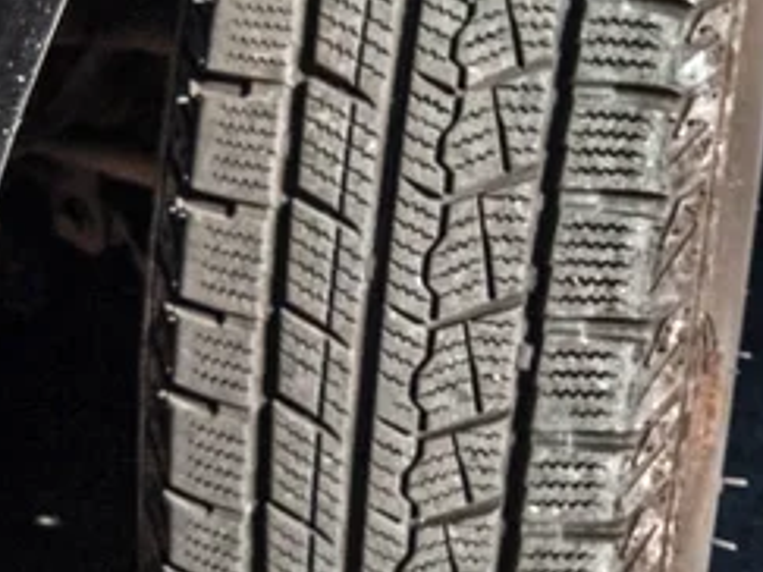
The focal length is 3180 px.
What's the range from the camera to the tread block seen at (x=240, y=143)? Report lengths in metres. Depth: 0.96 m.
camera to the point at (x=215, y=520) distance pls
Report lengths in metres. I'd estimate 0.99 m.
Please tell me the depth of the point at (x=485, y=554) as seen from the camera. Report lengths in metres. Roughly 0.99 m.
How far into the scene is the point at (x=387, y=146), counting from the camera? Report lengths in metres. I'd say 0.96 m.
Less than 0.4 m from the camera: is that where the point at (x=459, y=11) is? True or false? false
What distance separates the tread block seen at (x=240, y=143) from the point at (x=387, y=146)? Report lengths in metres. I get 0.04 m.
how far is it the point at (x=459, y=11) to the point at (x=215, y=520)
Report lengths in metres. Roughly 0.18 m in a straight line.
